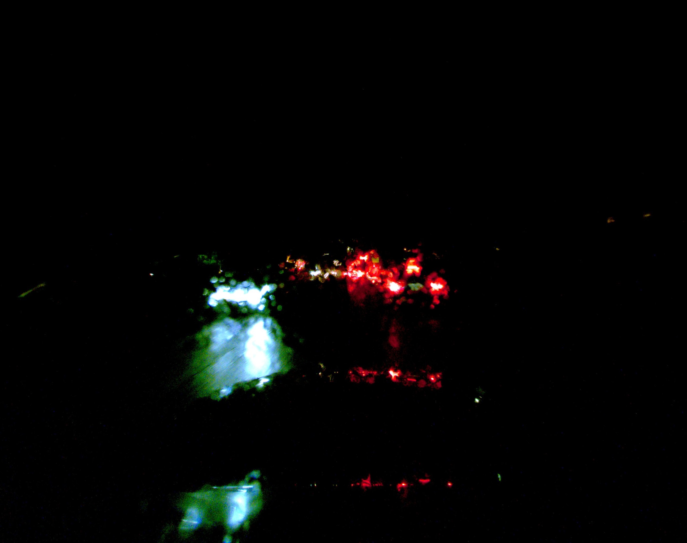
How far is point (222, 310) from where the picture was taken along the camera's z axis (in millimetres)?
10218

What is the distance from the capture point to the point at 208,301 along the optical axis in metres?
13.6

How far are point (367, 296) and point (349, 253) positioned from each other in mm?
50117

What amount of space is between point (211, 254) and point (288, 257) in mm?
15801

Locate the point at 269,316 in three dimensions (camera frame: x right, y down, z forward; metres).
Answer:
(-2.69, 1.55, 8.74)

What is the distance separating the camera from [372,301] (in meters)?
12.7

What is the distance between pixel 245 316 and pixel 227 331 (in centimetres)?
381

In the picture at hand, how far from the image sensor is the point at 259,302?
10.7 m

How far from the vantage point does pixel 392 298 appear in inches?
369

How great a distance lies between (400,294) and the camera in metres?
9.26

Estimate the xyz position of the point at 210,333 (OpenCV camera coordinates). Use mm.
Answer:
(-3460, 1570, 6438)

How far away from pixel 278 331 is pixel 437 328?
4.14 metres

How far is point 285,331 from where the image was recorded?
269 inches

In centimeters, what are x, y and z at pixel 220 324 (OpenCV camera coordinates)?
(-377, 158, 757)

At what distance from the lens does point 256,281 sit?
12.9m

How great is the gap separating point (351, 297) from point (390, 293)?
17.2ft

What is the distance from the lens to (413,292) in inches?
365
